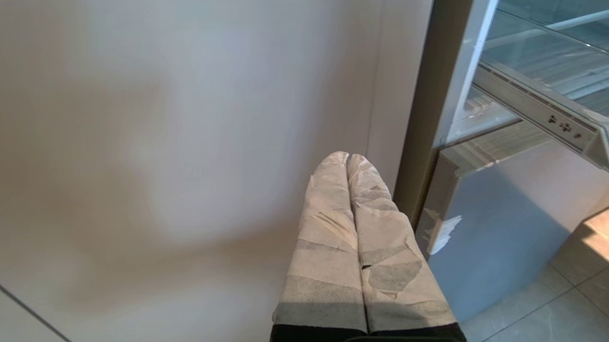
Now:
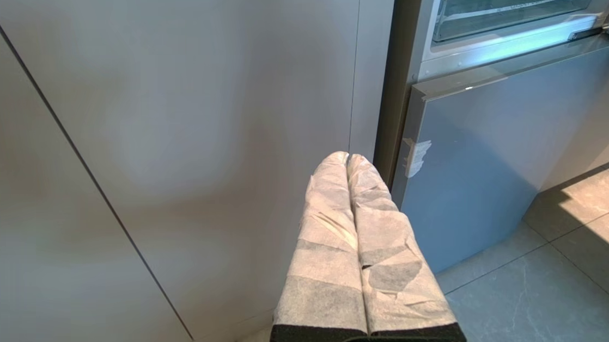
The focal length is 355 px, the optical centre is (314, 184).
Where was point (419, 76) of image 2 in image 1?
[448, 139]
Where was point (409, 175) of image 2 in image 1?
[433, 252]
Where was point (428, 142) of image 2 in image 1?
[457, 217]
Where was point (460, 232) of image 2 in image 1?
[481, 290]
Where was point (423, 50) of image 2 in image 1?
[455, 109]
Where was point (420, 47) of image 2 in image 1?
[453, 105]
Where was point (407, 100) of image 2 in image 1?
[433, 167]
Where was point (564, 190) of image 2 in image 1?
[587, 222]
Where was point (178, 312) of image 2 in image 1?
out of view
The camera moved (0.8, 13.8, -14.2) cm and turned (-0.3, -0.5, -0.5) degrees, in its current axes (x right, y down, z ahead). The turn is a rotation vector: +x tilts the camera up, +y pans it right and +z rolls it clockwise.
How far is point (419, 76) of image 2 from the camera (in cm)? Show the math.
Match in image 1: (448, 139)
Lens distortion: small
Corrected for the turn = (448, 139) rotated by (0.3, 0.5, 0.5) degrees = (452, 138)
Parallax in y = 138 - 76 = 62 px
Pixels from centre = 138 - 184 = -46 px
Depth = (focal length · move down - pixels from centre · move ahead) / parallax = (355 · 13.8 - (-46) · (-14.2)) / 62 = (4899 - 653.2) / 62 = 4245.8 / 62 = 68.5 cm
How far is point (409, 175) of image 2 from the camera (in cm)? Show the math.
Match in image 1: (433, 252)
Lens distortion: small
Corrected for the turn = (433, 252) rotated by (0.3, 0.5, 0.5) degrees = (436, 251)
Parallax in y = 251 - 175 = 76 px
Pixels from centre = 251 - 184 = 67 px
Depth = (focal length · move down - pixels from centre · move ahead) / parallax = (355 · 13.8 - 67 · (-14.2)) / 76 = (4899 - (-951.4)) / 76 = 5850.4 / 76 = 77.0 cm
